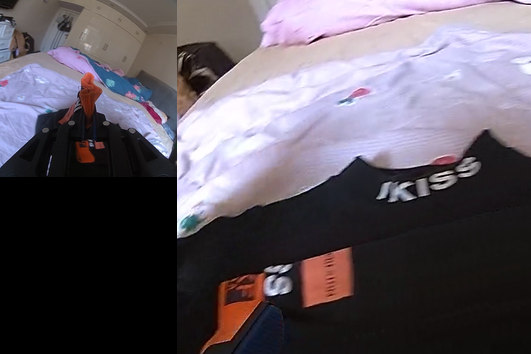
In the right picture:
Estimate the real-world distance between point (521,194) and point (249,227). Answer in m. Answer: 0.261 m
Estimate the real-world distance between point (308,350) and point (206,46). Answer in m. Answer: 2.339 m
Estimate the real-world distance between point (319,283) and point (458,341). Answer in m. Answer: 0.124 m
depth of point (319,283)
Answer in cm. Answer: Maybe 27.7 cm.
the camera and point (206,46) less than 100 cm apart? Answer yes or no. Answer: No
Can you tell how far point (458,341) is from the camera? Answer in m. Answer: It's roughly 0.189 m from the lens.
